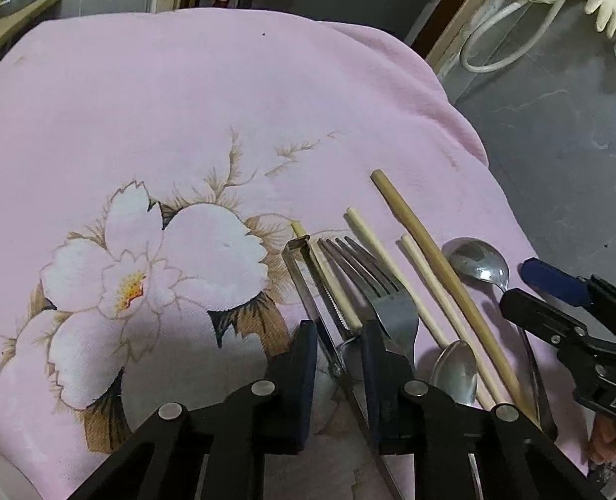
A straight line from the big spoon located at (480, 264) to the tan stick located at (433, 251) would be 3 centimetres long.
Comparing the tan stick located at (433, 251) with the fork located at (374, 281), the nearer to the camera is the fork.
For the point at (224, 48) versus the pink flowered cloth located at (146, 118), the deeper object is the point at (224, 48).
In this photo, of the small spoon located at (455, 372) and the big spoon located at (480, 264), the more distant one is the big spoon.
Seen from the camera, the knife located at (391, 479) lies at a depth of 10 centimetres.
Between the fork located at (374, 281) and the pink flowered cloth located at (146, 118), the distance is 15 centimetres.
